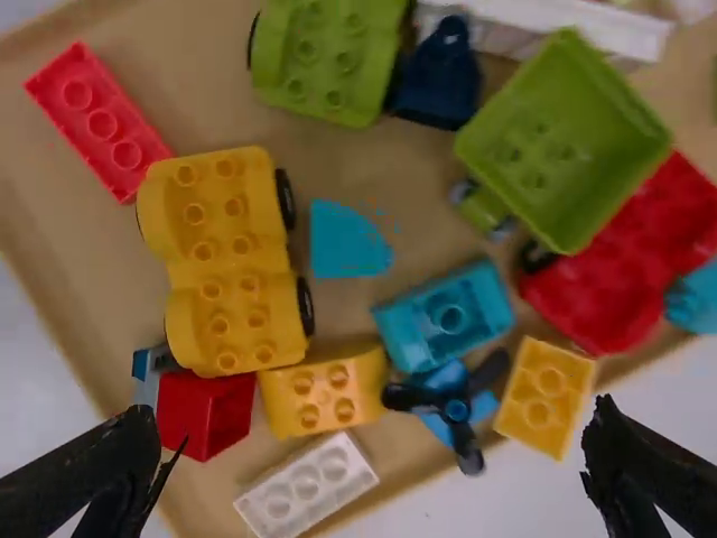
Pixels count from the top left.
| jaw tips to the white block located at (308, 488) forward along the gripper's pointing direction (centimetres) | 8 |
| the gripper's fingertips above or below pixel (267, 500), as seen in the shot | above |
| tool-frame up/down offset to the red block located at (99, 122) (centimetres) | 5 up |
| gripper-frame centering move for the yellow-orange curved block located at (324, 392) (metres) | 0.02 left; 0.06 down |
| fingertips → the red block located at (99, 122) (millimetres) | 188 |
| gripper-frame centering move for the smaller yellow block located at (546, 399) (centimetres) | 8 right; 7 down |
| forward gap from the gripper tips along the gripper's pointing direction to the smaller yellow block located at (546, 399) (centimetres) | 8 |
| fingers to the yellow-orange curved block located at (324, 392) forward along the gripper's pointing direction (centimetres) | 9 |
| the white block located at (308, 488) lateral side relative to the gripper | left |
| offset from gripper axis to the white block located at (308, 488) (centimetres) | 3 left; 12 down |
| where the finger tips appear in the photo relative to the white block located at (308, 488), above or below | above |
